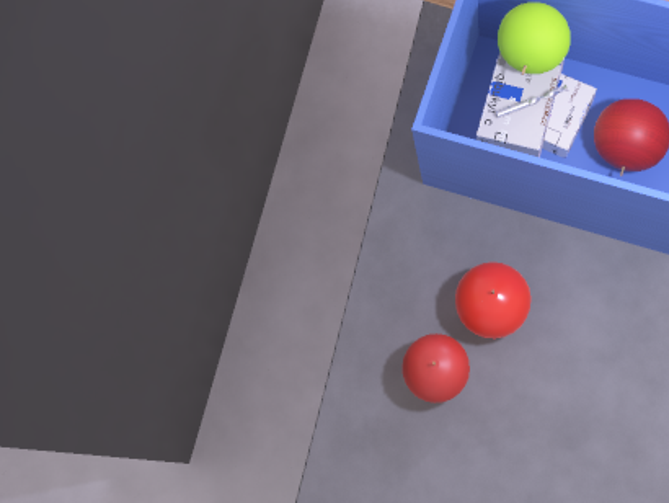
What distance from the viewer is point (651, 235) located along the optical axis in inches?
37.54

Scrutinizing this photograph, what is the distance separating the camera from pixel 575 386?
0.979 meters

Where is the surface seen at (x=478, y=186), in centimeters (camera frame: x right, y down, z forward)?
(15.3, -6.8, 99.5)

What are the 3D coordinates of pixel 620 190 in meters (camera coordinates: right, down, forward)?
(0.265, -0.056, 0.855)

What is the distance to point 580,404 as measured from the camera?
0.974 metres

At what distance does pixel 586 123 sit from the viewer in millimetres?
1041

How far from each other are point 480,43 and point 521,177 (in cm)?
23.9

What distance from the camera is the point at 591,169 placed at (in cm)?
102.8

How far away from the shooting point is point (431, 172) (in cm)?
100.3

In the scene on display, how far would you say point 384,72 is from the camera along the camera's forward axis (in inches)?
73.49

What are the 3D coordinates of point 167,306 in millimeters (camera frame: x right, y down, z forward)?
(-248, 80, 1466)

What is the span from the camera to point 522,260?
3.342 feet

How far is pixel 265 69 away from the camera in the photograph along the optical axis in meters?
1.661
